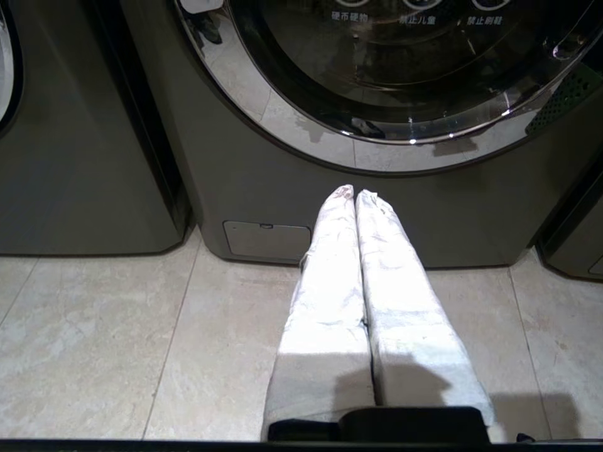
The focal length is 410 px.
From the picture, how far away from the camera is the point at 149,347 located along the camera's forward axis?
76.8 cm

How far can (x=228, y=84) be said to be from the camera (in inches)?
20.18

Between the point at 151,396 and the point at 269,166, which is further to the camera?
the point at 151,396

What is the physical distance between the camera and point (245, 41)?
468mm

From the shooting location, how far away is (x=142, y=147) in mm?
677

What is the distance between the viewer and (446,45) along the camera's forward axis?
0.47 meters

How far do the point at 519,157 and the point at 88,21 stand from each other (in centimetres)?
59.7

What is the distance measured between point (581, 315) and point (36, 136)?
3.255 feet

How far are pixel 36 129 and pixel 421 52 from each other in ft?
1.78

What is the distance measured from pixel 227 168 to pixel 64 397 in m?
0.49

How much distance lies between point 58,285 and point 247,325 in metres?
0.39

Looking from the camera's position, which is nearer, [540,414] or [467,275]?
[540,414]

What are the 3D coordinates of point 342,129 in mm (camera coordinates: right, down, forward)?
(55, -129, 552)

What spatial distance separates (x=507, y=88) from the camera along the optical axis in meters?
0.51

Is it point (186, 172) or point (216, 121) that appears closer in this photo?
point (216, 121)

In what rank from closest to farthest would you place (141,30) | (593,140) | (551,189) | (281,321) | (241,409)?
1. (141,30)
2. (593,140)
3. (551,189)
4. (241,409)
5. (281,321)

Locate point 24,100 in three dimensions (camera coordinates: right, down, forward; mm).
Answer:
(-373, -170, 574)

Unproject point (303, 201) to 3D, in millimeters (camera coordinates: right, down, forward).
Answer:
(4, -42, 685)

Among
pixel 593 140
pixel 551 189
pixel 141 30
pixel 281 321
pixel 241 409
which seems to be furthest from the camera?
pixel 281 321

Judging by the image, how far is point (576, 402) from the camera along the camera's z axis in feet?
2.23

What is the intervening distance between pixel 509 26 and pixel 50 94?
22.87 inches

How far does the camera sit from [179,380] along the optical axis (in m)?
0.73

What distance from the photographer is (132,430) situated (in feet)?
2.26
